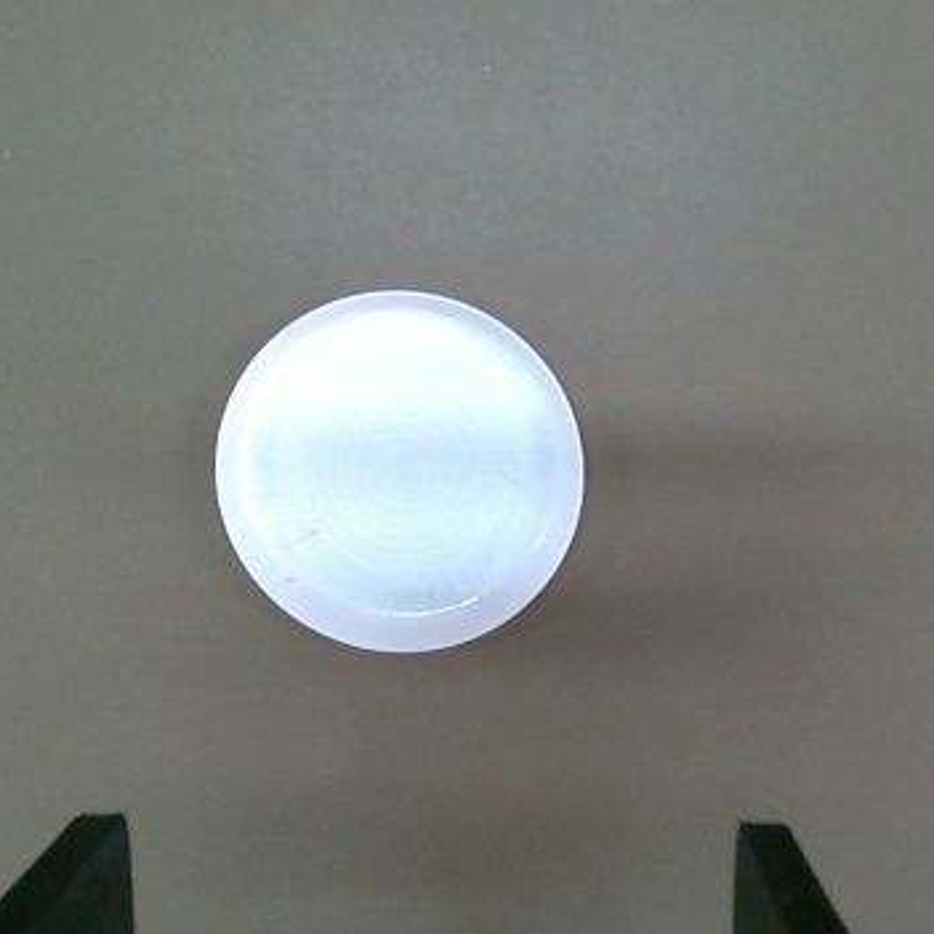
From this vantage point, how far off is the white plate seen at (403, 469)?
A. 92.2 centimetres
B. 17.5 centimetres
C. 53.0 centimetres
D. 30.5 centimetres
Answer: C
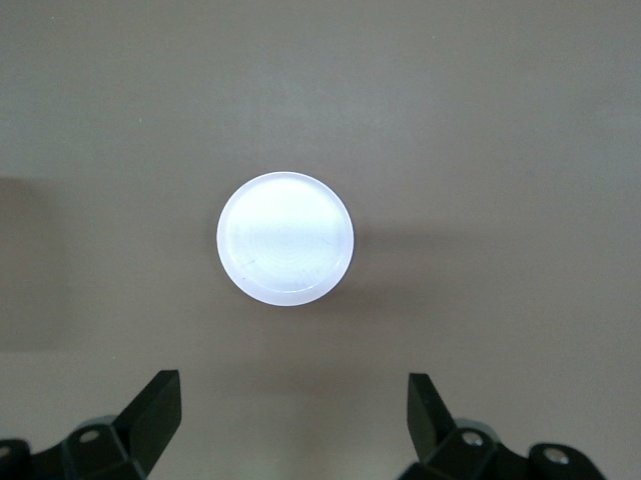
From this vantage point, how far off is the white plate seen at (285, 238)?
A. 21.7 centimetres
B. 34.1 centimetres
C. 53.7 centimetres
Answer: C
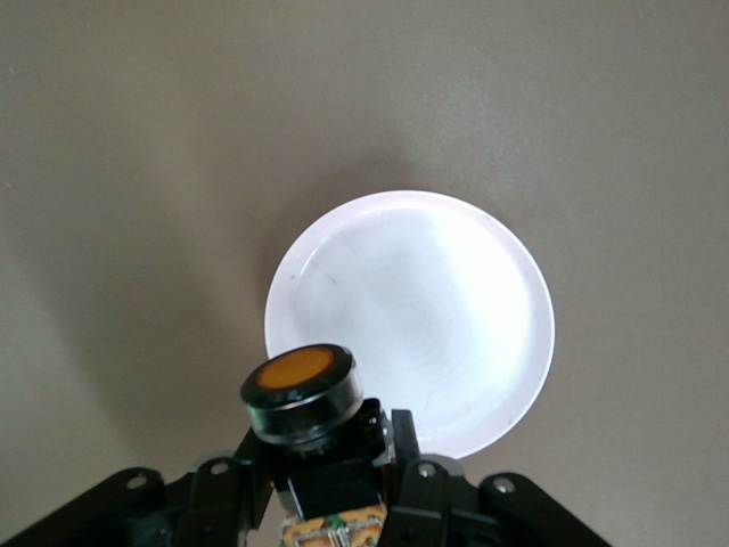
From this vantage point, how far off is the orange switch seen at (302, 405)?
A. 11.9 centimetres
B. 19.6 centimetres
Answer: A
